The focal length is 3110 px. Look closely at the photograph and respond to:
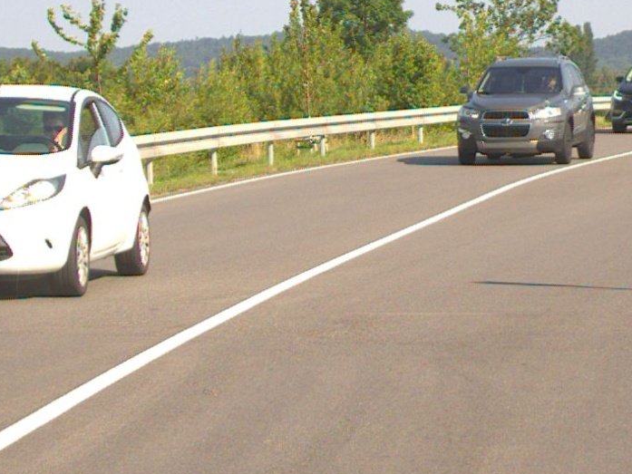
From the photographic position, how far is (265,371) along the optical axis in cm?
1592

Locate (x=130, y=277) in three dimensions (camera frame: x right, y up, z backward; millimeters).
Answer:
(-1317, -283, -22055)

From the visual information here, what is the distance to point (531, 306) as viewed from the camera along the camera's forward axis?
66.5 feet

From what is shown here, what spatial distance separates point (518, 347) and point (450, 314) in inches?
101

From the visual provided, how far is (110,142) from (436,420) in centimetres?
1006

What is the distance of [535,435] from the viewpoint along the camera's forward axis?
13.3 meters

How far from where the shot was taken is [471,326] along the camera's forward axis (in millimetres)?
18655

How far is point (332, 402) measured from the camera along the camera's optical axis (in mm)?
14475

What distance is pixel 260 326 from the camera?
727 inches

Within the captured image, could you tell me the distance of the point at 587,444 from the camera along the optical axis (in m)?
13.0

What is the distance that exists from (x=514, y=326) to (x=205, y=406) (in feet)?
15.4

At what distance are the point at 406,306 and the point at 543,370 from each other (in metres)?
4.13

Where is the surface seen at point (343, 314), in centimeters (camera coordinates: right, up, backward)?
(17, -48, -1939)

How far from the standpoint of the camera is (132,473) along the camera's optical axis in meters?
12.0

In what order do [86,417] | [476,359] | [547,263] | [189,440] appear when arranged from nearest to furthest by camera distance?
[189,440], [86,417], [476,359], [547,263]

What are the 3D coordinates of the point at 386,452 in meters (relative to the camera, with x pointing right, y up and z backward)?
(0.29, -0.87, -12.59)

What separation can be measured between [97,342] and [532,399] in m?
3.59

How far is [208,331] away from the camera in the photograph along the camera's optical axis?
59.8 ft

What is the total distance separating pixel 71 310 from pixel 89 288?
2.05 meters

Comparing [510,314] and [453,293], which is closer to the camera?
[510,314]

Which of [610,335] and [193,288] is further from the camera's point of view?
[193,288]

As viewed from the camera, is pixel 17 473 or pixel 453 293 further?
pixel 453 293

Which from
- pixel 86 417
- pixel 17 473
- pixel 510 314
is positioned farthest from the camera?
pixel 510 314
